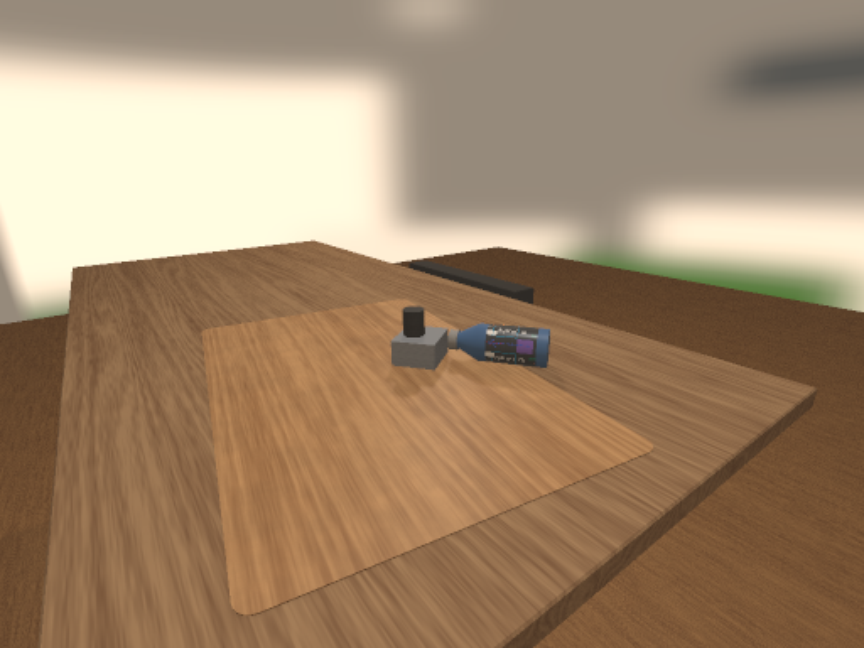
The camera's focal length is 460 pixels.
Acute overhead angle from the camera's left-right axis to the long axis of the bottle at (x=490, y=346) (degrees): 18
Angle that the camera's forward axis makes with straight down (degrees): 71
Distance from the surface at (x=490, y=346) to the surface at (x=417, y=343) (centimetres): 10.2
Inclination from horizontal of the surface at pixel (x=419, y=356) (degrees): 90
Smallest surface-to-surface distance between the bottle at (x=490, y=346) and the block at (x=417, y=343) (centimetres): 0.8
